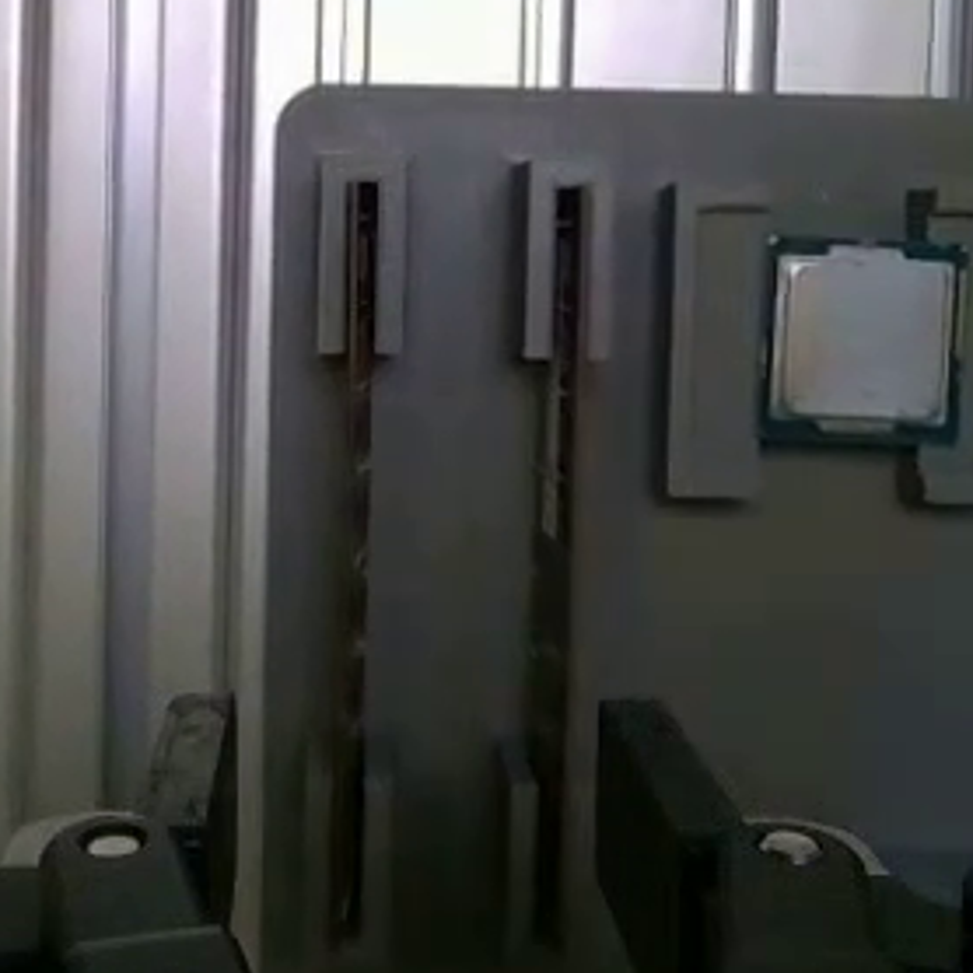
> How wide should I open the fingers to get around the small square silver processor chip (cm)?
about 3.3 centimeters
